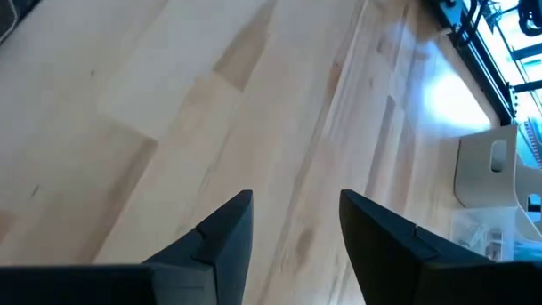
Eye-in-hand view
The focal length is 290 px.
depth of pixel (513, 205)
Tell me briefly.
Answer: Close to 40.0 centimetres.
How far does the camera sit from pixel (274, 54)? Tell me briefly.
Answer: It's 26.2 centimetres away.
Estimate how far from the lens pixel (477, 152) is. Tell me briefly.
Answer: Around 46.2 centimetres.
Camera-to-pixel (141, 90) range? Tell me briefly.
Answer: Around 19.0 centimetres.
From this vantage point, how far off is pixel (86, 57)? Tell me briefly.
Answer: Looks like 17.3 centimetres.
